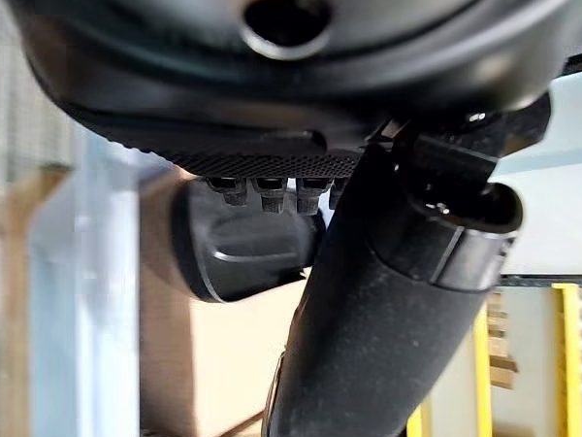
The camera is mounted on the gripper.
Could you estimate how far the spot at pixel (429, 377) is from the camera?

Around 6.9 cm

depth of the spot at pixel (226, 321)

Around 32.8 cm

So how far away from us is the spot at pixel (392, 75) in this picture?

Around 4.7 cm

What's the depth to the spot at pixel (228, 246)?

Around 31.0 cm

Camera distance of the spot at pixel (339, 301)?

Around 7.0 cm

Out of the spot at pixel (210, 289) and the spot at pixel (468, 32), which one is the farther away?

The spot at pixel (210, 289)

